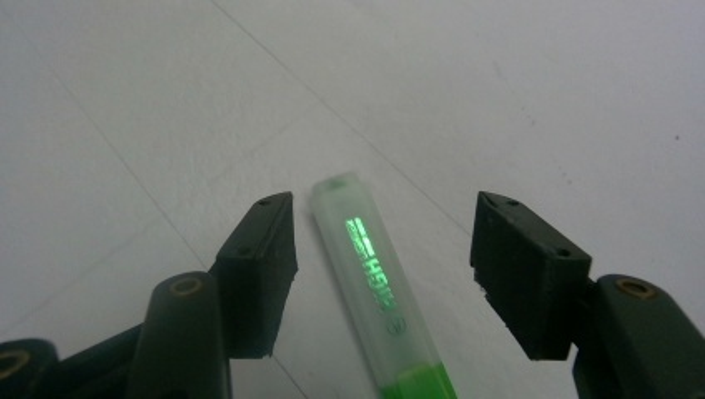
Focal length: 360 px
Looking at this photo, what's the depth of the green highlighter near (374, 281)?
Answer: Approx. 14.1 cm
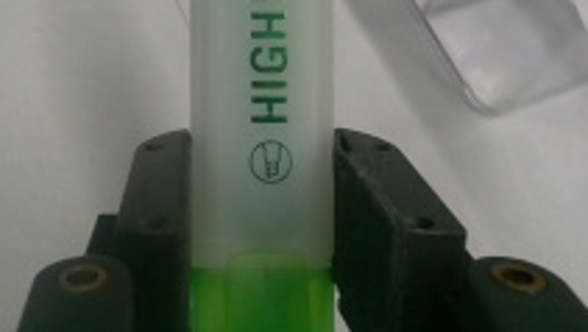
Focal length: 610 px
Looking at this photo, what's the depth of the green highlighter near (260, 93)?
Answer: Approx. 8.4 cm
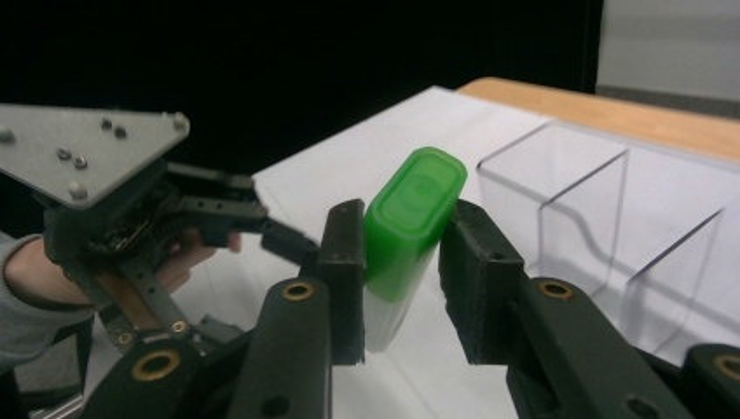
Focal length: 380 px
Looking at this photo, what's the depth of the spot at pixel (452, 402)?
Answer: Approx. 20.5 cm
